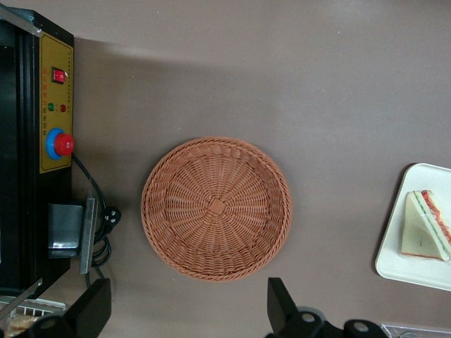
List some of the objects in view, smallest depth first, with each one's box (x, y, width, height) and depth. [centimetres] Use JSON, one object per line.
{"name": "sandwich", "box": [401, 190, 50, 71], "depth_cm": 54.9}
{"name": "round wicker basket", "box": [141, 137, 151, 144], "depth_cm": 56.0}
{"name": "white wire basket", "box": [0, 296, 66, 36], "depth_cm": 60.1}
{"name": "white rectangular plate", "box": [376, 163, 75, 128], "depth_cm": 60.3}

